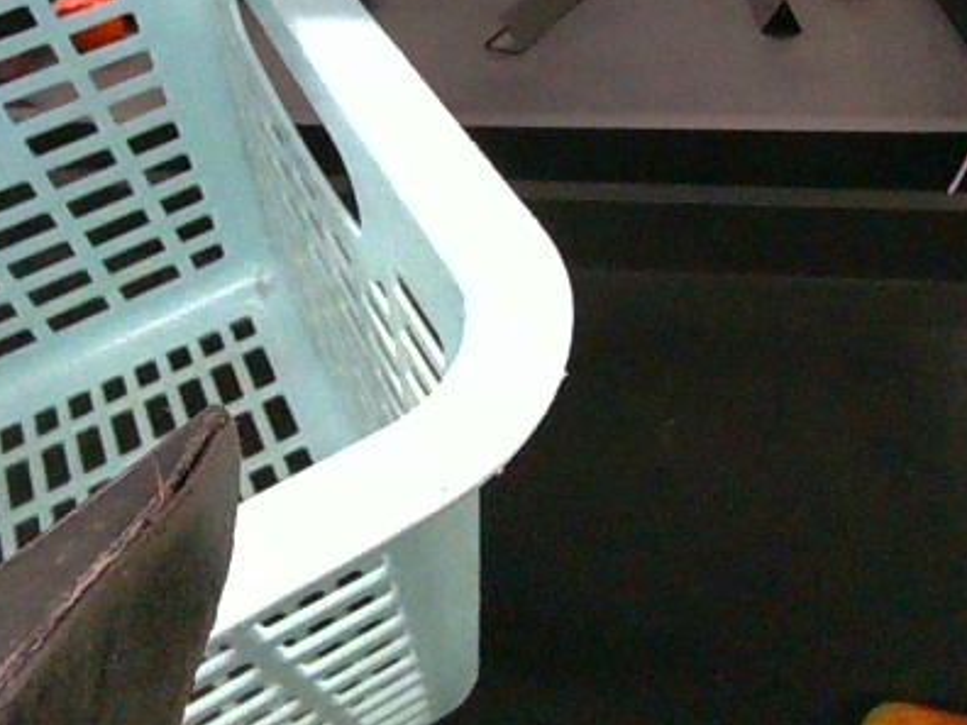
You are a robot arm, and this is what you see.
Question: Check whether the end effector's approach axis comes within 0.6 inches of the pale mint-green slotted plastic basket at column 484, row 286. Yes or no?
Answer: no

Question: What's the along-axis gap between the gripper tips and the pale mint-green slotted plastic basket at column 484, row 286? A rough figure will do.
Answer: 7 centimetres

